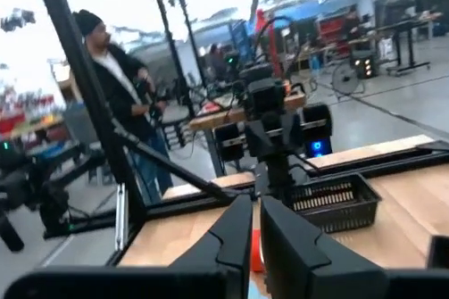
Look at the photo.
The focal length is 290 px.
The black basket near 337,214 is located 15.9 inches from the end effector's fingertips.
